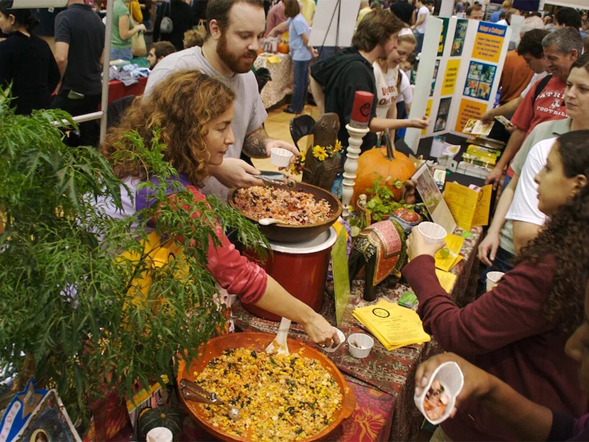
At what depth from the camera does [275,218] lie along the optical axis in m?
1.77

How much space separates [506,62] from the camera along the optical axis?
492 cm

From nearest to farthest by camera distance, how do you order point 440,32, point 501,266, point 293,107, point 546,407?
point 546,407, point 501,266, point 440,32, point 293,107

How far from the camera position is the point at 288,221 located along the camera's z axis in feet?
5.75

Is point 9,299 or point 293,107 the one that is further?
point 293,107

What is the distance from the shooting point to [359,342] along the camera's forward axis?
1.69 m

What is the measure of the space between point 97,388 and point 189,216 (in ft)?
1.22

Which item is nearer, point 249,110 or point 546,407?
point 546,407

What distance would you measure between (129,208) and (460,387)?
36.9 inches

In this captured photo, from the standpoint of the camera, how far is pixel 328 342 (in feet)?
5.06

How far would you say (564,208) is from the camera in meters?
1.20

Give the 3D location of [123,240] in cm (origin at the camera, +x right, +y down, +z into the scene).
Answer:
(-30, 3, 93)

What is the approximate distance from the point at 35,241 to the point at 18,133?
0.18 meters

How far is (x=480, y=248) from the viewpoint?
7.90ft

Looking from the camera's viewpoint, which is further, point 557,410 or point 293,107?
point 293,107

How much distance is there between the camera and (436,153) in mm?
4692

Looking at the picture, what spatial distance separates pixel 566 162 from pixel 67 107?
3597 millimetres

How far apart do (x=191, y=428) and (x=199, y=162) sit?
71cm

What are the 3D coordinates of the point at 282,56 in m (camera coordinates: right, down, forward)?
(-0.18, -2.42, 7.85)

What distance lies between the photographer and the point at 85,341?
3.01 feet

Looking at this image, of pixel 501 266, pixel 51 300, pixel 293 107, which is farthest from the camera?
pixel 293 107

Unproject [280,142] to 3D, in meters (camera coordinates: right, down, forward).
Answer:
(-0.06, -0.35, 2.40)

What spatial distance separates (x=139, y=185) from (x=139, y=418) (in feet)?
1.78
